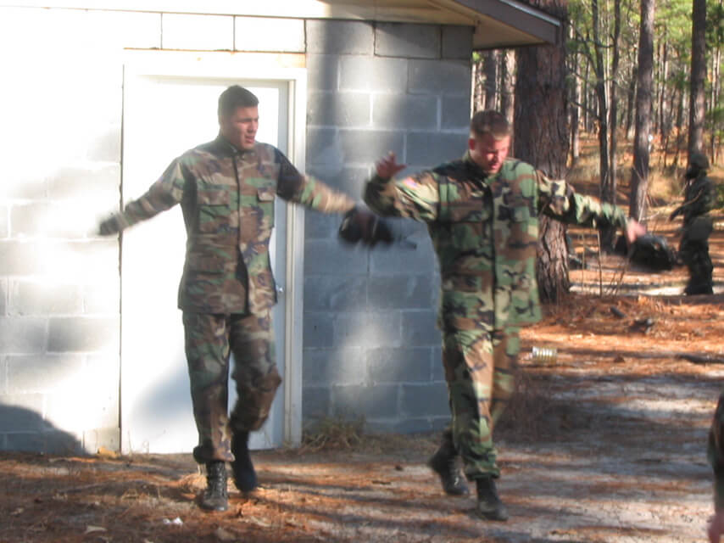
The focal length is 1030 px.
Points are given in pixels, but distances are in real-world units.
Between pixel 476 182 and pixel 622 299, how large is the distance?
32.2 ft

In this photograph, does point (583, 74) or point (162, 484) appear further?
point (583, 74)

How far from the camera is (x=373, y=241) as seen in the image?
511 cm

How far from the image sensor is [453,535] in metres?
5.00

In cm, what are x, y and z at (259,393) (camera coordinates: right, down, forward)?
(-52, 62, 529)

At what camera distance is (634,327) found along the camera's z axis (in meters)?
12.7

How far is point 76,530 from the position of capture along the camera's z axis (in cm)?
509

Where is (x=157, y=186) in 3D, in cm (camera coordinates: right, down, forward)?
(-103, -43, 521)

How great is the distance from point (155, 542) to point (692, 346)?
8330 mm

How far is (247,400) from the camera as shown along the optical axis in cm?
534

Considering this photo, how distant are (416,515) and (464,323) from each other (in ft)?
3.55

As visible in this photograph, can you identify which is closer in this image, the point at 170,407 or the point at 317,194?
the point at 317,194

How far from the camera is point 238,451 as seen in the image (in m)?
5.52

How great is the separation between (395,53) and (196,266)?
2.87 meters

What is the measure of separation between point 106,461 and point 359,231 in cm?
286

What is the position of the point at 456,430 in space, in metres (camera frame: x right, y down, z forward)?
(0.47, 0.80, 5.18)

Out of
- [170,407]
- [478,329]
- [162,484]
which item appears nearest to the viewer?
[478,329]

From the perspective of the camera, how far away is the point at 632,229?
529 centimetres

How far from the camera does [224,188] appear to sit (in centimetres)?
518

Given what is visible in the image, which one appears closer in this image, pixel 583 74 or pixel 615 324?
pixel 615 324

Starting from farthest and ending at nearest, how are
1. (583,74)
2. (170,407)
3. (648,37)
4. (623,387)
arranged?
(583,74) → (648,37) → (623,387) → (170,407)

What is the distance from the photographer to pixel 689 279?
1599 centimetres

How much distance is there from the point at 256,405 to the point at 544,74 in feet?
31.0
